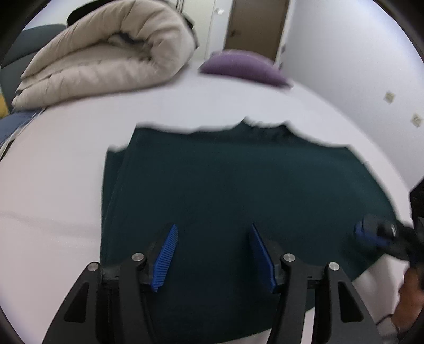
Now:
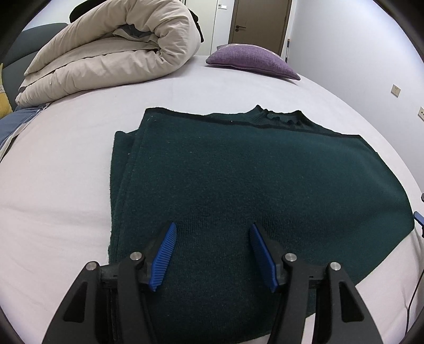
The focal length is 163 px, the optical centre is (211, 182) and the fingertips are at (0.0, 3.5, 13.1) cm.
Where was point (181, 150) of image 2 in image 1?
[168, 165]
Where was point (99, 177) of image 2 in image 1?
[92, 190]
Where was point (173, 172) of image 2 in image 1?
[161, 185]
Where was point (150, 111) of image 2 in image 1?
[139, 130]
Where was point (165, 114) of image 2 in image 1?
[153, 133]
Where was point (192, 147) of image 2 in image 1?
[179, 162]
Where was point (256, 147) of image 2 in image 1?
[241, 160]
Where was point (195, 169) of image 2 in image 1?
[183, 181]
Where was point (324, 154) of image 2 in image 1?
[307, 168]
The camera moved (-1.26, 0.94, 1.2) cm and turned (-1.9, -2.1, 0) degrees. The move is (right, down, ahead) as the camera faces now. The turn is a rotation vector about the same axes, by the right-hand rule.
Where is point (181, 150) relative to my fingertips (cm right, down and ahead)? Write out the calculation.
In image 1: (168, 165)
Lens distortion: too large to triangulate
Estimated depth ≈ 16.5 cm
Right of the camera ≈ -3.2 cm
Down from the camera ≈ -3.3 cm
Offset = (right, down, depth) - fingertips = (-3.2, -3.3, 16.5) - (0.0, 3.5, 13.1) = (-3.2, -6.8, 3.4) cm
Is that point where the fingertips would close? no
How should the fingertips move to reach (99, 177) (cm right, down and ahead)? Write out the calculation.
In image 1: (92, 190)
Lens distortion: too large to triangulate
Estimated depth ≈ 14.8 cm
Right of the camera ≈ -12.3 cm
Down from the camera ≈ -0.5 cm
Offset = (right, down, depth) - fingertips = (-12.3, -0.5, 14.8) - (0.0, 3.5, 13.1) = (-12.3, -4.0, 1.7) cm
Is that point where the fingertips would close? no
